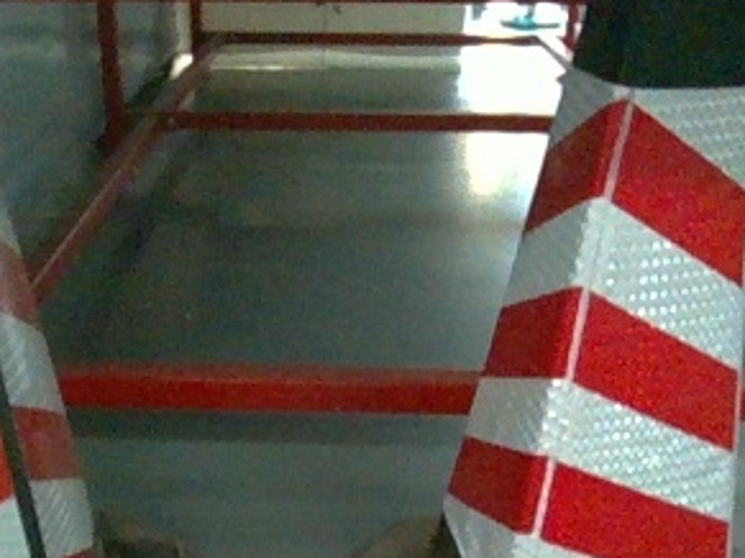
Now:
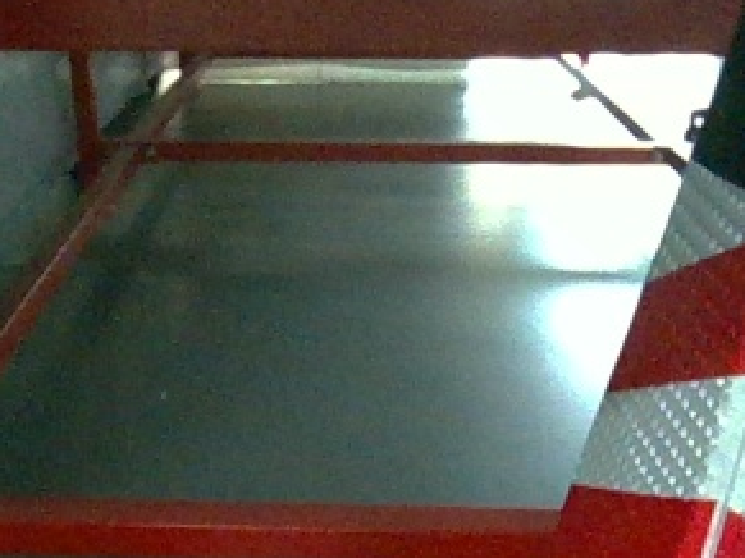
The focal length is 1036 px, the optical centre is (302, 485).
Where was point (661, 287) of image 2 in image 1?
[552, 154]
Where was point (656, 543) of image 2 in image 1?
[545, 333]
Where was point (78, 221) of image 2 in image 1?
[110, 176]
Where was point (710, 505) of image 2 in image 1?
[578, 292]
